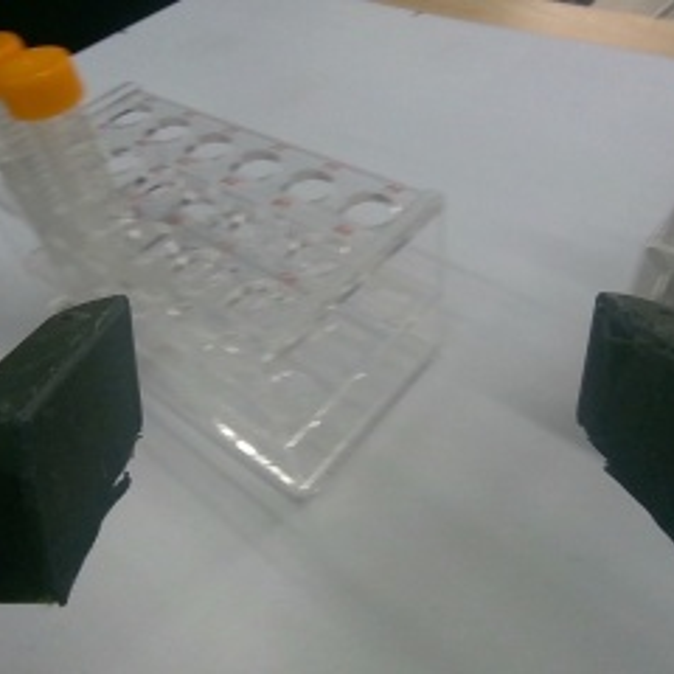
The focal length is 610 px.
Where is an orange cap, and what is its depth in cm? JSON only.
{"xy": [37, 77], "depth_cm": 15.5}
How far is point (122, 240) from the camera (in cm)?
19.1
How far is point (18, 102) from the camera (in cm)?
15.7
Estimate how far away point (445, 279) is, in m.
0.260
